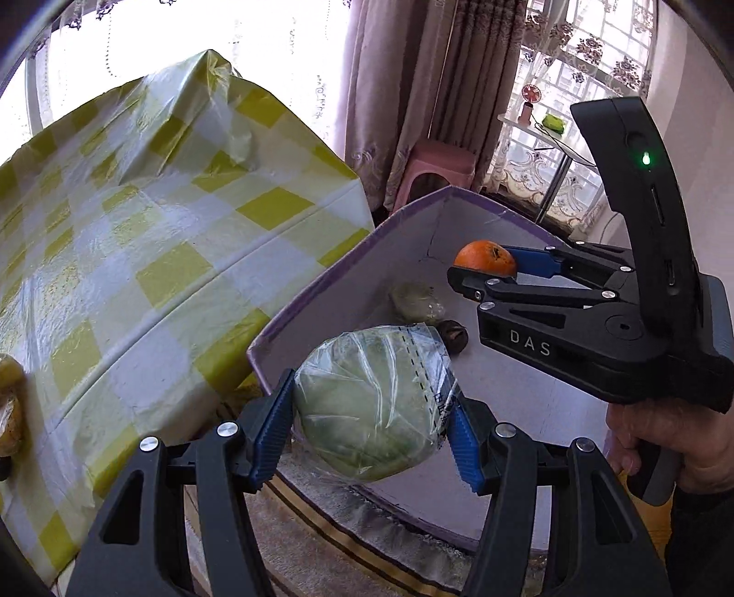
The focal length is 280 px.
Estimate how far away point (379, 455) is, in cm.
9.2
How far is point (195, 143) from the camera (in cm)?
26.7
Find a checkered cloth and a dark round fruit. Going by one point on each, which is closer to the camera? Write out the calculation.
Checkered cloth: at (174, 210), depth ≈ 23.5 cm
Dark round fruit: at (454, 336), depth ≈ 28.7 cm
Depths: 23.5 < 28.7
Closer to the camera: checkered cloth
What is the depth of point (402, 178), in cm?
113.0
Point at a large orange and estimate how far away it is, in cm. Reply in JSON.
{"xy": [485, 256], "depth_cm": 17.2}
